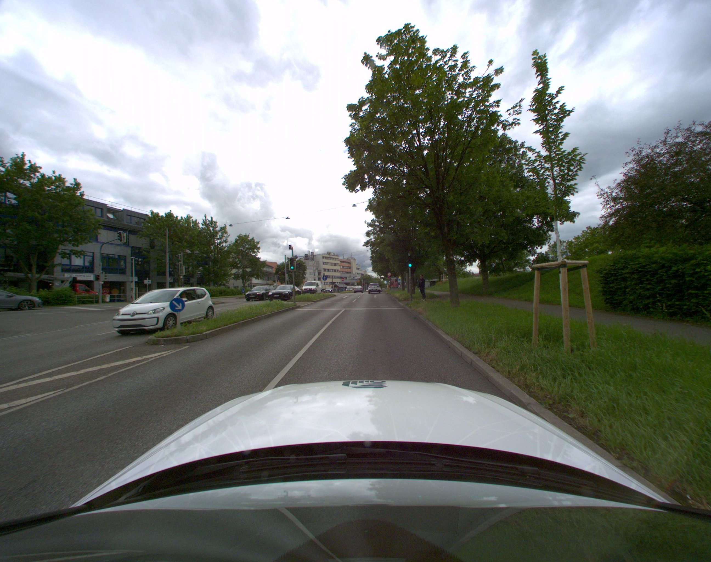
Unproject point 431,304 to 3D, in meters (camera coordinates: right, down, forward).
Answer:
(3.74, 1.28, 13.94)

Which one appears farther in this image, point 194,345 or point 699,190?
point 699,190

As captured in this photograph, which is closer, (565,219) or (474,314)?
(474,314)

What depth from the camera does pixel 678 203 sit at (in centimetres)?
782

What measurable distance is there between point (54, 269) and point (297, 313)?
37.4 m

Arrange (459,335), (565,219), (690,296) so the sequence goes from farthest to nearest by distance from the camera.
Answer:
(565,219) → (690,296) → (459,335)

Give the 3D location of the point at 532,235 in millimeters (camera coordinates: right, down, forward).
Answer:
(10843, -2697, 16729)

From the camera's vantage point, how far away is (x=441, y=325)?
7.58m

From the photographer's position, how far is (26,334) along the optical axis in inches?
388

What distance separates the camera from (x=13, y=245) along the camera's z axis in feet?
82.9

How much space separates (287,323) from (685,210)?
13.6m

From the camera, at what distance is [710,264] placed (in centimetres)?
631

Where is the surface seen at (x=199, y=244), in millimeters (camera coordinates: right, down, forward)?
(-31323, -6701, 51858)

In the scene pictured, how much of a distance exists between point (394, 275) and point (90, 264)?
43767 mm

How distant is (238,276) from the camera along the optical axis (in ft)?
188

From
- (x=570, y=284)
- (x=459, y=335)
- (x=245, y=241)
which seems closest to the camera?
(x=459, y=335)

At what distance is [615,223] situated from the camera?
33.4ft

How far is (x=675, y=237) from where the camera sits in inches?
355

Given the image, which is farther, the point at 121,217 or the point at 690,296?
the point at 121,217

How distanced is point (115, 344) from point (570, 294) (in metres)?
17.6

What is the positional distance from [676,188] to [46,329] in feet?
72.1

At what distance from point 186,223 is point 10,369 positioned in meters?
44.6

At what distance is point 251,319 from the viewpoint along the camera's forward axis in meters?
10.2
